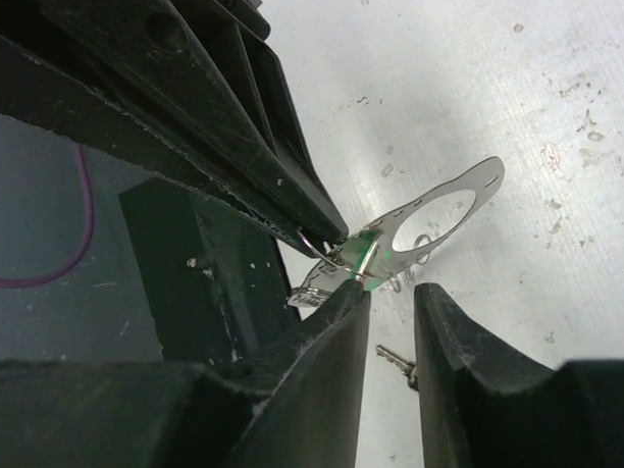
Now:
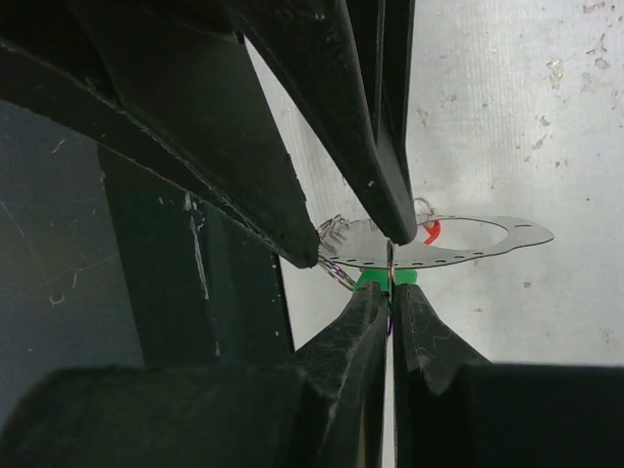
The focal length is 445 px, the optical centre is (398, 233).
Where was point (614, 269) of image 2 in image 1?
out of view
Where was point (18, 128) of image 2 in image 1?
[92, 320]
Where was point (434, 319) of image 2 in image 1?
on the gripper
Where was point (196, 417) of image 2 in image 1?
on the gripper
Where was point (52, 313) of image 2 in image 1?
out of view
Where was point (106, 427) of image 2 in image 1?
on the gripper
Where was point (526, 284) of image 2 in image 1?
hidden
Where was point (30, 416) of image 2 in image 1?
on the gripper
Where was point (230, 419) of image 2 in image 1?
on the gripper
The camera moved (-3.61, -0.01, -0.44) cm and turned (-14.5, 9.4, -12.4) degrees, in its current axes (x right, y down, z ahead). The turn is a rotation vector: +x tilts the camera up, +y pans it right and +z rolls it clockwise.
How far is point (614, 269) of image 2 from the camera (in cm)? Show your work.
In image 1: out of view, so can't triangulate
Estimated depth ≈ 33.7 cm
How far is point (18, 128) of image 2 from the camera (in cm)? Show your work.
In image 1: (92, 320)
Lens distortion: too large to triangulate
Estimated depth ≈ 36.0 cm
